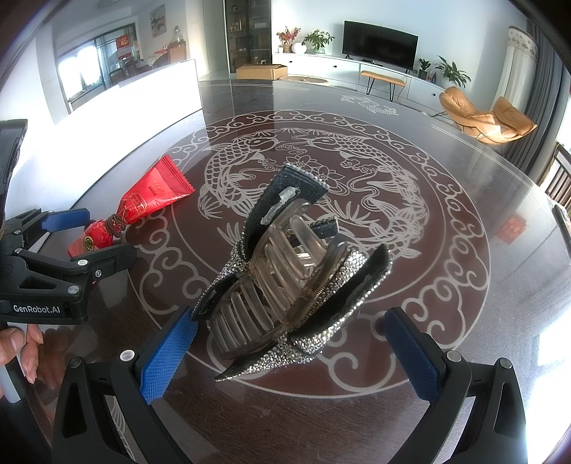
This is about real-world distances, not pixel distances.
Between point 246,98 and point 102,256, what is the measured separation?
0.409 metres

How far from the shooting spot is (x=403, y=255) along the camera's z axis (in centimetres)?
14.8

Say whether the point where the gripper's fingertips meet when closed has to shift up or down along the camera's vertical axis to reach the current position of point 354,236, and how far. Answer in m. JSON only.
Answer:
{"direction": "up", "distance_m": 0.042}

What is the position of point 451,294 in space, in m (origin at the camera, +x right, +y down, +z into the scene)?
(0.119, 0.037, 0.128)

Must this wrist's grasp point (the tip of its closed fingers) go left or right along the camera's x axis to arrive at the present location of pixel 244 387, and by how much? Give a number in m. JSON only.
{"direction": "left", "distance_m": 0.026}

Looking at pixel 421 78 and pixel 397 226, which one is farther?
pixel 421 78

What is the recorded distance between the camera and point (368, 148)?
0.785 feet

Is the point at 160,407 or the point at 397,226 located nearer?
the point at 160,407

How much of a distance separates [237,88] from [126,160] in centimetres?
33.8

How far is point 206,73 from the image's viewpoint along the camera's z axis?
3061 millimetres

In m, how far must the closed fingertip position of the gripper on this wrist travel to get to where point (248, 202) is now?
0.093

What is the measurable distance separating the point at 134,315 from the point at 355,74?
3.117 metres

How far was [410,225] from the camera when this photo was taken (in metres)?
0.166

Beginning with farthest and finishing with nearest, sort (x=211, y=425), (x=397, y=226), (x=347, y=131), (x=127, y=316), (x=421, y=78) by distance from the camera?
(x=421, y=78) > (x=347, y=131) > (x=397, y=226) > (x=127, y=316) > (x=211, y=425)

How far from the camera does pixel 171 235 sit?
15.8 cm

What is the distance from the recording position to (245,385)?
99mm

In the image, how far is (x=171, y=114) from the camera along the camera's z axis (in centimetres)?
28.1

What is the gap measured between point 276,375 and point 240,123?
31.2 centimetres

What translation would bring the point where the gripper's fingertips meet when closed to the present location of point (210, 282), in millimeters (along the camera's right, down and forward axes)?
(-53, -12, 5)

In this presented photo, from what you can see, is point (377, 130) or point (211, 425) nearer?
point (211, 425)

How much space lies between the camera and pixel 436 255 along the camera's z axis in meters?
0.148

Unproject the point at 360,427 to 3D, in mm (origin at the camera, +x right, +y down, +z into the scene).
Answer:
(38, 98, 83)

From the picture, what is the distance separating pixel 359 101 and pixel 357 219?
1.141 feet

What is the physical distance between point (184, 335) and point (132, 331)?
5.9 cm

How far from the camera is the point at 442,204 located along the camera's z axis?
185 millimetres

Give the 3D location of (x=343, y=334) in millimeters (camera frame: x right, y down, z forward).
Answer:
(31, 52, 117)

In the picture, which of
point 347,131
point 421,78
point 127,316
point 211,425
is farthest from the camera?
point 421,78
